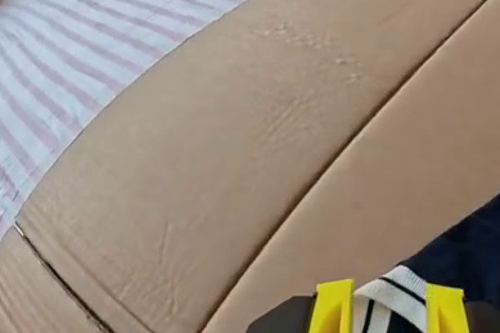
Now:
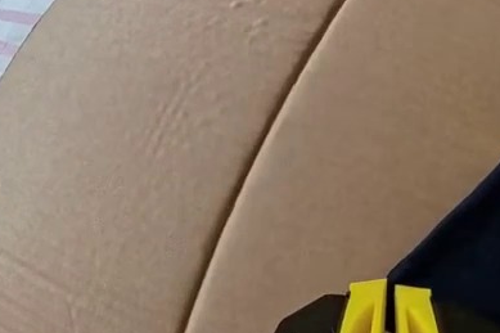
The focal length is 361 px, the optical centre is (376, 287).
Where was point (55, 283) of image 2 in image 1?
[162, 205]
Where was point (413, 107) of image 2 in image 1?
[456, 143]
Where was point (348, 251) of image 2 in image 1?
[395, 225]
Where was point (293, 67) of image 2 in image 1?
[375, 106]
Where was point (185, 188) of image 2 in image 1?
[285, 164]
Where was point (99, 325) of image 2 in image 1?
[187, 241]
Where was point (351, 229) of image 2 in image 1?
[399, 211]
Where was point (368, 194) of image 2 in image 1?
[415, 192]
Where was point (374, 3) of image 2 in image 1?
[437, 76]
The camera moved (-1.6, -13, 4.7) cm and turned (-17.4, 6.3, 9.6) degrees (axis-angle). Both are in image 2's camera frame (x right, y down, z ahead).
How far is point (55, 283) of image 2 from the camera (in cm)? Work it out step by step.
In image 1: (162, 205)
Lens distortion: too large to triangulate
Estimated depth ≈ 21.9 cm
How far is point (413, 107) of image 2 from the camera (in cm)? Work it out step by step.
In image 1: (456, 143)
Lens distortion: too large to triangulate
Estimated depth ≈ 27.0 cm
